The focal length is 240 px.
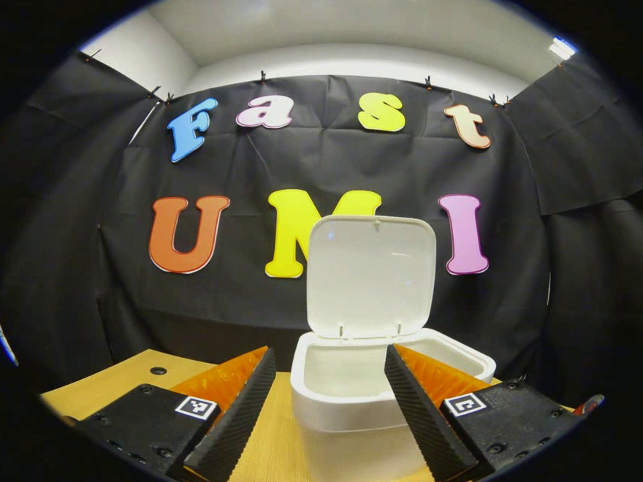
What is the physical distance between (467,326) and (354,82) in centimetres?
116.8

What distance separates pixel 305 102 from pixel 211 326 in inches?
36.57

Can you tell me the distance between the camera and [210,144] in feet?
2.330

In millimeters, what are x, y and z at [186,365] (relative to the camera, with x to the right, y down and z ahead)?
(-411, 413, 517)

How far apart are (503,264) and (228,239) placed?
0.895 m

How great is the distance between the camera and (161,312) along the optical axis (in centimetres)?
58.0

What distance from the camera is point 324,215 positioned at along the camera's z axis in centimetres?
68.1

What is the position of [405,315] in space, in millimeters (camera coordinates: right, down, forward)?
(118, 117, 297)

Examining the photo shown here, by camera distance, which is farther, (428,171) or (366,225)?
(428,171)

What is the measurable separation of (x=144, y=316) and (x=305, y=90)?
3.650 feet

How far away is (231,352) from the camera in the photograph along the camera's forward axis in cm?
56.8

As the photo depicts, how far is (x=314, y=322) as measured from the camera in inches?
11.93

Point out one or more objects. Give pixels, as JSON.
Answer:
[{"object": "white bin", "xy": [351, 436]}]

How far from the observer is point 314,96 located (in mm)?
751

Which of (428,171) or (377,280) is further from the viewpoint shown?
(428,171)

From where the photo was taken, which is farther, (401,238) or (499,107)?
(499,107)

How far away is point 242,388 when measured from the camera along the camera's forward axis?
0.088 metres

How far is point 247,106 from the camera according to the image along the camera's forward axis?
2.420ft
